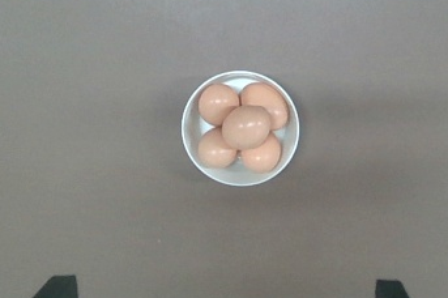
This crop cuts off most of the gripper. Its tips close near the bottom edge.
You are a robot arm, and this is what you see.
- L/R offset from the gripper to the brown egg located at (256, 93): right: 6 mm
- claw tip to the bowl located at (237, 174) distance: 363 mm
- hand-cam up/down offset from the gripper's centerline to the brown egg located at (256, 93): up: 33 mm
- estimated depth of the brown egg located at (256, 93): 518 mm
